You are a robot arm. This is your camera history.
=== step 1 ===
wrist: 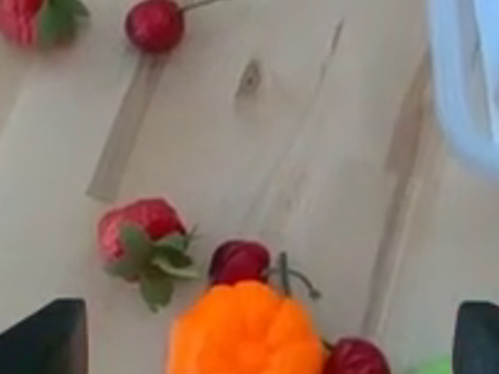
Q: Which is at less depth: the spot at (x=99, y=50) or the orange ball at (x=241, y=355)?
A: The orange ball at (x=241, y=355), by the look of it.
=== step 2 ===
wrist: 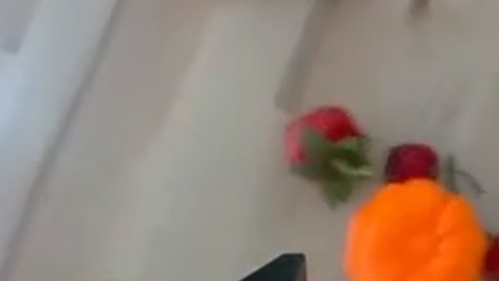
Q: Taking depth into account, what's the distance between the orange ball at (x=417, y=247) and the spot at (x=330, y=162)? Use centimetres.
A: Approximately 5.0 cm.
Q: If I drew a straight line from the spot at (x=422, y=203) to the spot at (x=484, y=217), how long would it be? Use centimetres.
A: Around 4.2 cm, point to point.
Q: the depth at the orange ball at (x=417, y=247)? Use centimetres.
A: The depth is 20.7 cm.
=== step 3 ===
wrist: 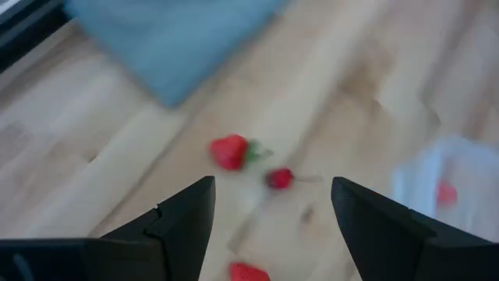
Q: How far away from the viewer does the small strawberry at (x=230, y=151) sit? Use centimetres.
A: Approximately 21.2 cm.
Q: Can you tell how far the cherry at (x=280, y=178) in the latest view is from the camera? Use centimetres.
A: 22.6 cm, roughly.
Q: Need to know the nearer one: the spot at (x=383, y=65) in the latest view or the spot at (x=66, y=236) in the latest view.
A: It looks like the spot at (x=66, y=236) in the latest view is nearer.
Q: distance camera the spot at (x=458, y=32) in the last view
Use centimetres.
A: Estimated at 34.5 cm.
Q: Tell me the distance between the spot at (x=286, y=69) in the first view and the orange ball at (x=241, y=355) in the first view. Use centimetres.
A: Estimated: 12.6 cm.
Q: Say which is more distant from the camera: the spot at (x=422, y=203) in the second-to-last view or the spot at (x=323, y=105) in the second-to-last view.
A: The spot at (x=323, y=105) in the second-to-last view sits farther back.
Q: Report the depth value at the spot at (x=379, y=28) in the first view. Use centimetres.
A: Somewhere near 33.4 cm.
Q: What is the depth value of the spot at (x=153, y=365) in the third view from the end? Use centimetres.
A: About 29.6 cm.
